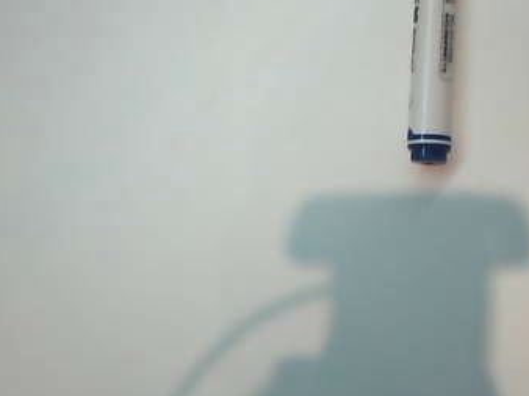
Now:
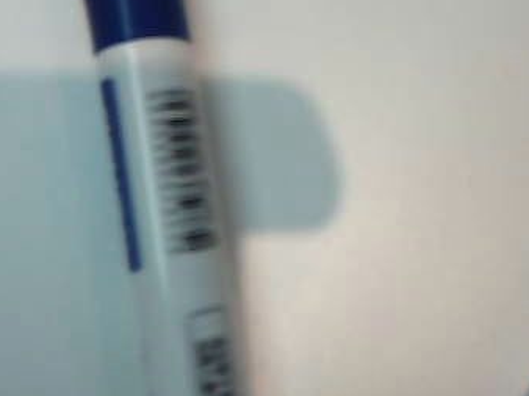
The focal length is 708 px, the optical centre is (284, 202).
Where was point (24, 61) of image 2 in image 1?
out of view
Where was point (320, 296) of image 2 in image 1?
out of view
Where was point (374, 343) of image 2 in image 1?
out of view
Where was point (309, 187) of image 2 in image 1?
out of view
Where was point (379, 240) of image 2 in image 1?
out of view
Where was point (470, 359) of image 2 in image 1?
out of view
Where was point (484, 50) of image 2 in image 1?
out of view
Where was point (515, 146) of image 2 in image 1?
out of view
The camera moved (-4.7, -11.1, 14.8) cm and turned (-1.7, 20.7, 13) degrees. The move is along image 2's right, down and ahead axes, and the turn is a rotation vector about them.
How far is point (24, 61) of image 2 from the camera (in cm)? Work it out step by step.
Same point in image 1: out of view, so can't triangulate
Depth by eye ≈ 11.5 cm
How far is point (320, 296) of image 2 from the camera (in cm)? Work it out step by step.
Same point in image 1: out of view, so can't triangulate
Depth by eye ≈ 11.6 cm
